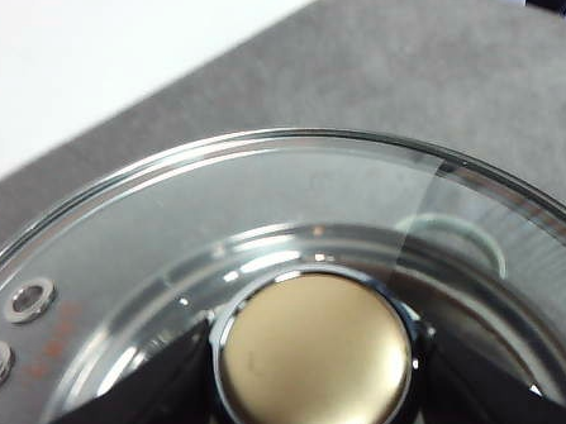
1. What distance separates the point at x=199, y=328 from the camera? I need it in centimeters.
12.4
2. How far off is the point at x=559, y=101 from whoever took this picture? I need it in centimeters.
60.3
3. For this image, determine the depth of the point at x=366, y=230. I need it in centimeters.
20.3
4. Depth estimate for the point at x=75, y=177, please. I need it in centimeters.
55.9
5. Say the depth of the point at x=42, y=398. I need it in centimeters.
17.0
